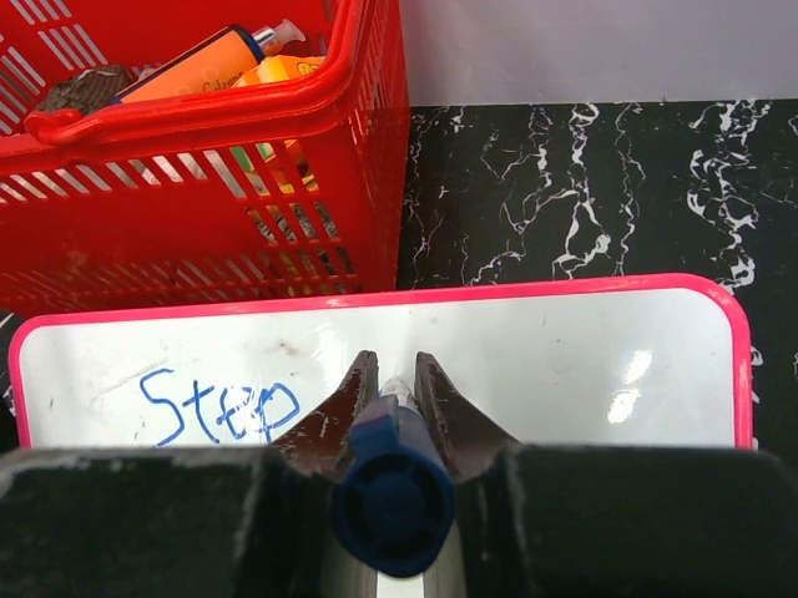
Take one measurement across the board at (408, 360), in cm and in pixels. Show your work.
True size ≈ 34.5 cm
Opposite edges: (10, 360), (748, 360)
Size in pixels = 748 - 10 = 738 px
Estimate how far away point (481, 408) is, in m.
0.20
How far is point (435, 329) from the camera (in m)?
0.21
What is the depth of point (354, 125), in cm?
27.6
